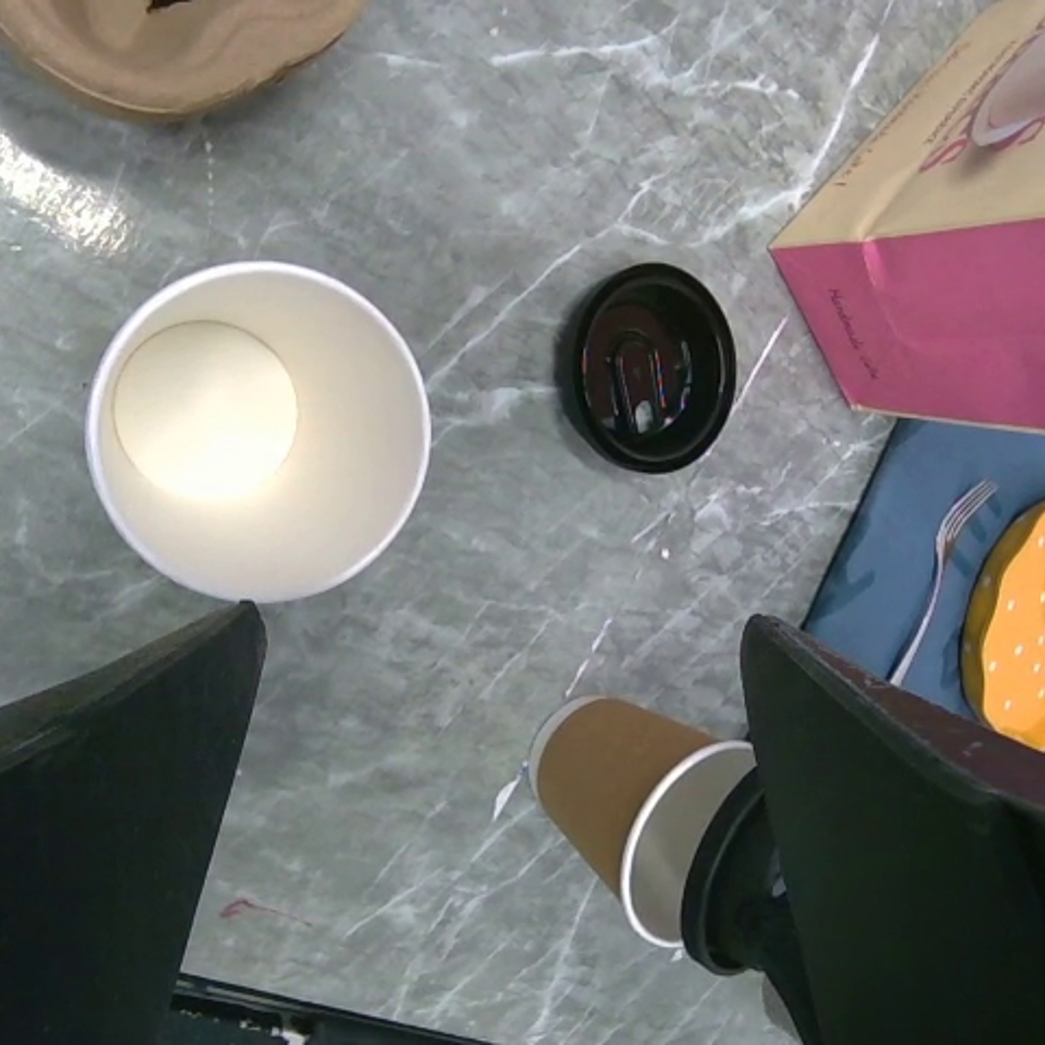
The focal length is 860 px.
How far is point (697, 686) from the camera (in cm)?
45.5
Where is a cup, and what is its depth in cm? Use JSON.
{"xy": [257, 419], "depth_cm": 30.5}
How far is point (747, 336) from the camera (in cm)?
42.5
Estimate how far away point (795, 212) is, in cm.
42.4
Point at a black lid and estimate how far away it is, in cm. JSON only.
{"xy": [654, 369], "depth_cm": 38.8}
